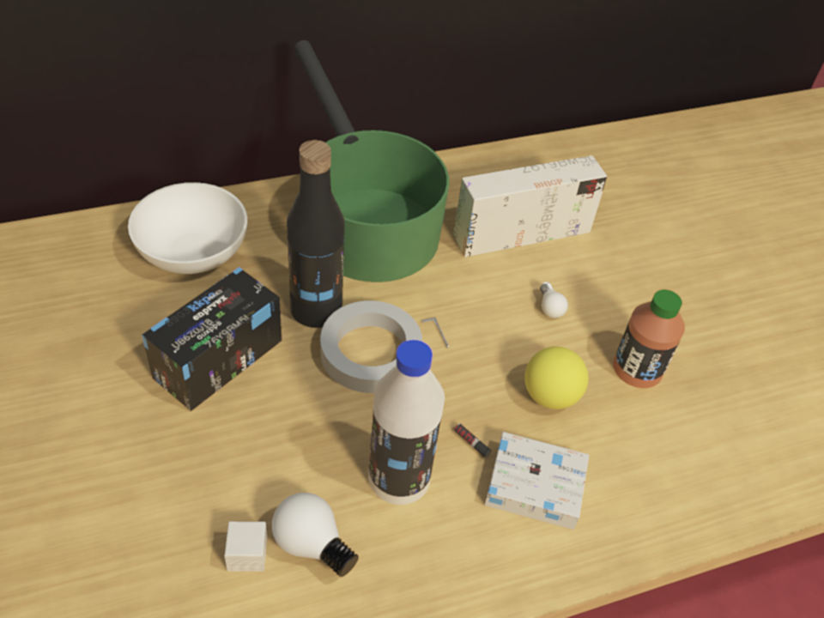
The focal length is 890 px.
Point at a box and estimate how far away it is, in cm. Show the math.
Position in the image: (538, 481)
Edge pixels: (493, 469), (583, 492)
Size in pixels = sqrt((583 - 493)^2 + (492 - 469)^2) = 93 px
True size ≈ 8.9 cm
Depth = focal length * true size / size in pixels = 890 * 8.9 / 93 = 85.2 cm
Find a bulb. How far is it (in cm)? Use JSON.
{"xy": [553, 301], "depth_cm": 102.8}
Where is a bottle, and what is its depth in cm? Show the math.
Position in the image: (315, 241)
Edge pixels: (287, 234), (343, 234)
Size in pixels = 343 - 287 = 56 px
True size ≈ 5.7 cm
Depth = focal length * true size / size in pixels = 890 * 5.7 / 56 = 90.6 cm
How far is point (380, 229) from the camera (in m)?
0.996
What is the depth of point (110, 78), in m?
1.197
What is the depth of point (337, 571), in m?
0.792
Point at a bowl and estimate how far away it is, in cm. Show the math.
Position in the image: (188, 227)
Edge pixels: (129, 228), (245, 228)
Size in pixels = 245 - 129 = 116 px
True size ≈ 13.4 cm
Depth = focal length * true size / size in pixels = 890 * 13.4 / 116 = 102.8 cm
